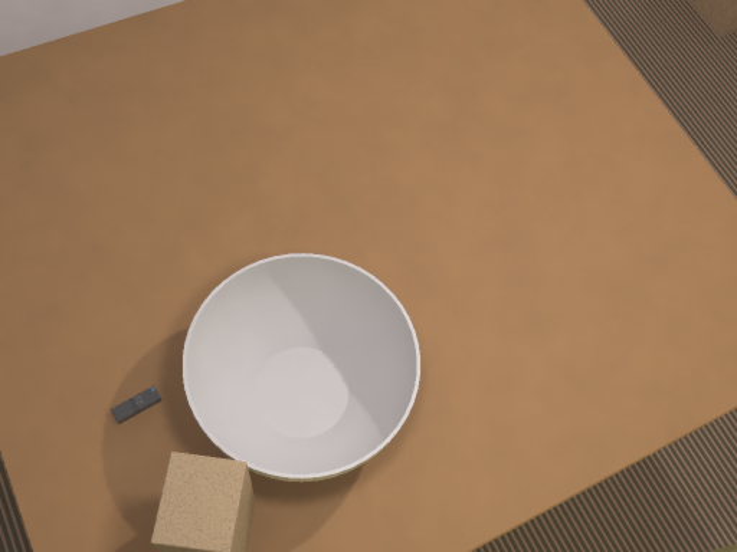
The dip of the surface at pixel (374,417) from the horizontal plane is 50°.
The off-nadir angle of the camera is 26°.
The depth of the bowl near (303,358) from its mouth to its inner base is 11.4 centimetres.
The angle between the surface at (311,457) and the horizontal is 46°.
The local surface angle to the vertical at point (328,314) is 41°.
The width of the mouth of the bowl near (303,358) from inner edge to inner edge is 24.3 centimetres.
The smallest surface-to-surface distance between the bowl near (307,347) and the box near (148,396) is 6.8 centimetres.
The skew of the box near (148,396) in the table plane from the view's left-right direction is 33°.
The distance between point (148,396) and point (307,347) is 19.2 centimetres.
